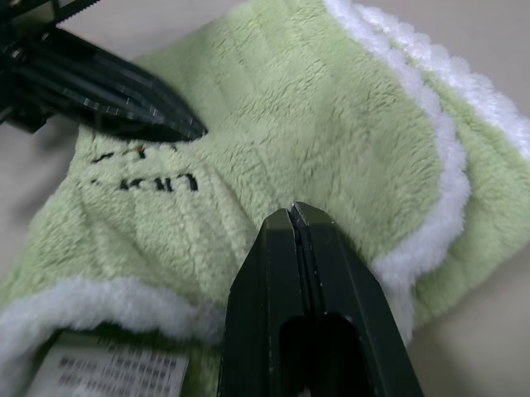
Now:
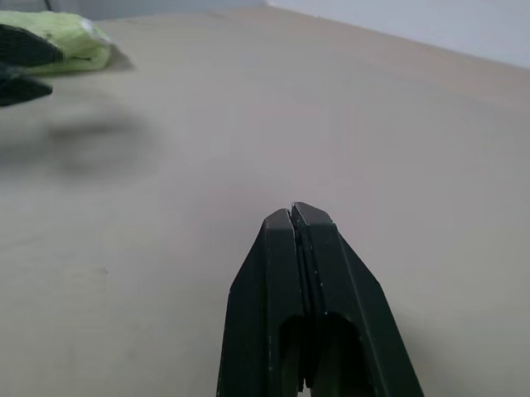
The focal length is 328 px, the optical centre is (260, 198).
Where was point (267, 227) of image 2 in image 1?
on the gripper
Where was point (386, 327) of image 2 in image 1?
on the gripper
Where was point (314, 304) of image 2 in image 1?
on the gripper
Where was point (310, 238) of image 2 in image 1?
on the gripper
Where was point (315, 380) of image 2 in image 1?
on the gripper
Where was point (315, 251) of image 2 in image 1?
on the gripper
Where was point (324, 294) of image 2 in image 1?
on the gripper
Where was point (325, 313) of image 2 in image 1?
on the gripper
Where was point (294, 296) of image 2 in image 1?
on the gripper
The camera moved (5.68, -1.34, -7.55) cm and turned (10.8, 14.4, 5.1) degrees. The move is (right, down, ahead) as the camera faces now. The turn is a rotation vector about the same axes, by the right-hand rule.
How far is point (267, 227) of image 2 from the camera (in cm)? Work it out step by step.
Same point in image 1: it moves with the camera, so can't triangulate
Estimated depth ≈ 7.7 cm
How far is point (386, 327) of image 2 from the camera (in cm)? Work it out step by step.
Same point in image 1: it moves with the camera, so can't triangulate
Estimated depth ≈ 5.8 cm
